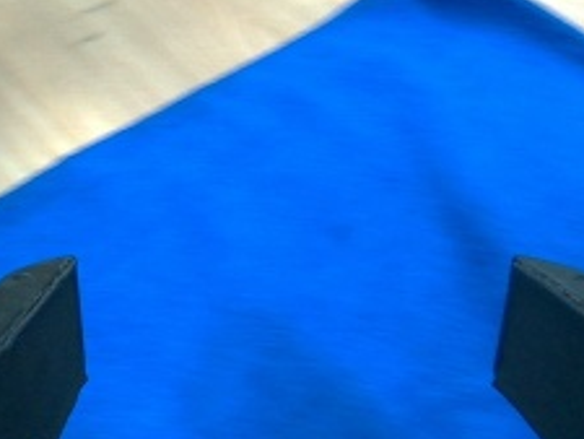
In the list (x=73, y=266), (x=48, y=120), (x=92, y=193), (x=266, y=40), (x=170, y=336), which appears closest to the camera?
(x=73, y=266)

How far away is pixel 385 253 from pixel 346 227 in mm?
16

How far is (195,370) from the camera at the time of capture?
165 mm

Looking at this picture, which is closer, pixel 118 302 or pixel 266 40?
pixel 118 302

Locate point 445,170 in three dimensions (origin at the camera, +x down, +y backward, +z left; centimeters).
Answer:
(-1.8, -21.2, -5.5)

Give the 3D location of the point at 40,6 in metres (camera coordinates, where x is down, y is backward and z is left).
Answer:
(-0.107, -0.280, 0.127)

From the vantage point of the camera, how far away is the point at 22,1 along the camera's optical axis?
28.3 cm

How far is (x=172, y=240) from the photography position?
193 mm

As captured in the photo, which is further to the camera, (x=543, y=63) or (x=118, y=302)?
(x=543, y=63)

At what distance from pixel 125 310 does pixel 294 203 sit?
69 millimetres

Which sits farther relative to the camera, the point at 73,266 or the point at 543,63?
the point at 543,63

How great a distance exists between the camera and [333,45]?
25.8 cm

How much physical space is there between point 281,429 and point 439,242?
82 millimetres

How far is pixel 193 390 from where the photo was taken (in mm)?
161

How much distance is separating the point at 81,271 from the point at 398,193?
114 millimetres

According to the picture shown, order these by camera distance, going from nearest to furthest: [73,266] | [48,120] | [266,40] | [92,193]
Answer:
1. [73,266]
2. [92,193]
3. [48,120]
4. [266,40]

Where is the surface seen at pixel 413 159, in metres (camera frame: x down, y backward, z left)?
(-0.022, -0.215, -0.045)

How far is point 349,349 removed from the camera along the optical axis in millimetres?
169

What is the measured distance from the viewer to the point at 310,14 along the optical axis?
276 mm

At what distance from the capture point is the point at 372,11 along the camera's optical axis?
0.269 meters

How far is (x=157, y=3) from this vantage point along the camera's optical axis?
28.1 centimetres

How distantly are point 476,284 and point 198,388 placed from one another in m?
0.092

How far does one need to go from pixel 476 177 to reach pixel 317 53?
92 mm
